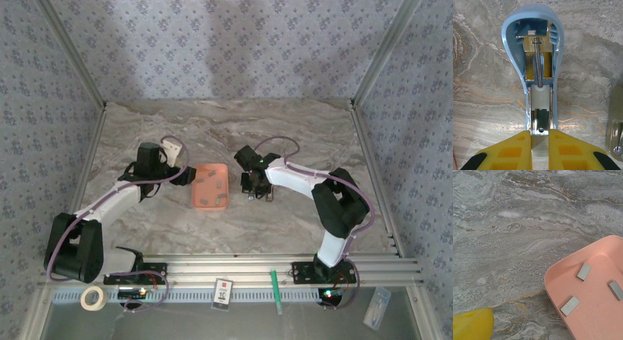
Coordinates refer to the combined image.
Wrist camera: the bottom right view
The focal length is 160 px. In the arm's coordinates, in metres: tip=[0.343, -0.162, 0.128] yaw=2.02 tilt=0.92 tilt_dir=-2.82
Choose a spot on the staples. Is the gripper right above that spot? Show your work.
Staples: at (583, 271)
Where the gripper would land: (544, 326)
Error right in the image ≈ 0.055 m
Error up in the image ≈ 0.075 m
Image right, in the arm's axes = (cos(yaw), sin(yaw)) = (cos(2.02), sin(2.02)) = (-0.434, 0.901)
Image up, in the arm's axes = (-sin(yaw), cos(yaw)) = (-0.901, -0.434)
Move = error right · image right + error up · image up = 0.055 · (-0.434, 0.901) + 0.075 · (-0.901, -0.434) = (-0.091, 0.017) m
New position = tip + move = (0.343, -0.162) + (-0.091, 0.017) = (0.252, -0.145) m
Distance to move = √((-0.091)² + 0.017²) = 0.093 m
Lined up (within 0.02 m)? 0.093 ≥ 0.02, so no
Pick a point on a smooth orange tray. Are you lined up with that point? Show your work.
Smooth orange tray: at (602, 321)
Where the gripper would land: (544, 326)
Error right in the image ≈ 0.077 m
Error up in the image ≈ 0.008 m
Image right, in the arm's axes = (cos(yaw), sin(yaw)) = (cos(2.02), sin(2.02)) = (-0.434, 0.901)
Image up, in the arm's axes = (-sin(yaw), cos(yaw)) = (-0.901, -0.434)
Move = error right · image right + error up · image up = 0.077 · (-0.434, 0.901) + 0.008 · (-0.901, -0.434) = (-0.041, 0.066) m
New position = tip + move = (0.343, -0.162) + (-0.041, 0.066) = (0.302, -0.096) m
Distance to move = √((-0.041)² + 0.066²) = 0.078 m
Lined up (within 0.02 m)? 0.078 ≥ 0.02, so no
